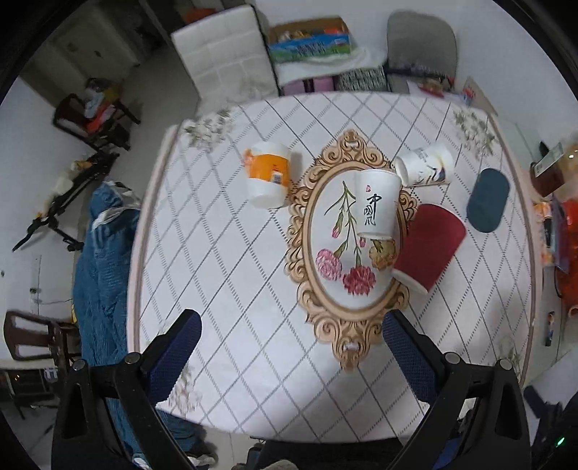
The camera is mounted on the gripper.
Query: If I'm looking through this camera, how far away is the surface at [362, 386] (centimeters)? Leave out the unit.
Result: 30.8
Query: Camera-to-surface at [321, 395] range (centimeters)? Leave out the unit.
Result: 31.7
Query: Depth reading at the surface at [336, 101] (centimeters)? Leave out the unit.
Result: 44.8
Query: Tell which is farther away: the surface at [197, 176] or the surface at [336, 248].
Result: surface at [197, 176]
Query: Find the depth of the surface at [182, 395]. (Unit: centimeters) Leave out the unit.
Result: 35.1
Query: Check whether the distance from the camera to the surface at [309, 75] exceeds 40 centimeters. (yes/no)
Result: yes
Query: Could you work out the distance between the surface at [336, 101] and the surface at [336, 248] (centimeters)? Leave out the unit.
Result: 37.4
